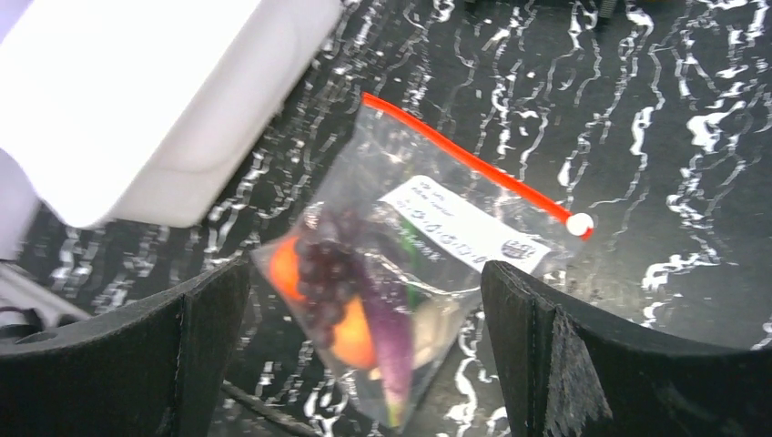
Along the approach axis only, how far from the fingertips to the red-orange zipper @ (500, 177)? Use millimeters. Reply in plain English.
Along the tool axis, the red-orange zipper @ (500, 177) sits beyond the tool tip by 178 millimeters.
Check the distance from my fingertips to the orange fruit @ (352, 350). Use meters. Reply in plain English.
From the end effector fingertips to the orange fruit @ (352, 350) it is 0.225 meters.
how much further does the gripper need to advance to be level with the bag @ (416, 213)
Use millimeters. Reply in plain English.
The approach depth from the fingertips to the bag @ (416, 213) is about 151 millimeters.
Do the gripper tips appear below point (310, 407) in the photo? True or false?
False.
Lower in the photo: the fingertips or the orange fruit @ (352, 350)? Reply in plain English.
In the photo, the orange fruit @ (352, 350) appears lower than the fingertips.
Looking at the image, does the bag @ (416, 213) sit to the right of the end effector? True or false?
True
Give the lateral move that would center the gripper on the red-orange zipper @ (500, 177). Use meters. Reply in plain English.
The left/right gap between the gripper fingers and the red-orange zipper @ (500, 177) measures 0.115 meters to the right.
